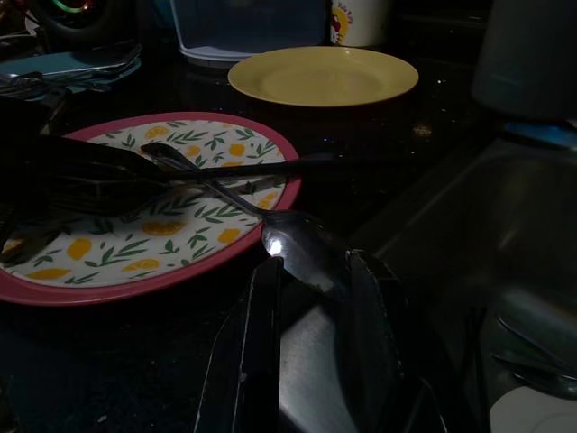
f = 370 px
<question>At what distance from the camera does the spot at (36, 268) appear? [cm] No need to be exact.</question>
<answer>approximately 19 centimetres</answer>
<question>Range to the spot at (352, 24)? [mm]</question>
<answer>approximately 498 millimetres</answer>
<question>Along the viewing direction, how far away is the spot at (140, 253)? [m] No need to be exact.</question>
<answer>approximately 0.20 metres</answer>
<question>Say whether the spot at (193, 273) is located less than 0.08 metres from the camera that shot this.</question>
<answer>no</answer>
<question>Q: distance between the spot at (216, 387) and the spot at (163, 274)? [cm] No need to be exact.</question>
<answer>approximately 13 centimetres</answer>
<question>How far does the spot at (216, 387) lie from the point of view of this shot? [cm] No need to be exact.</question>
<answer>approximately 7 centimetres</answer>
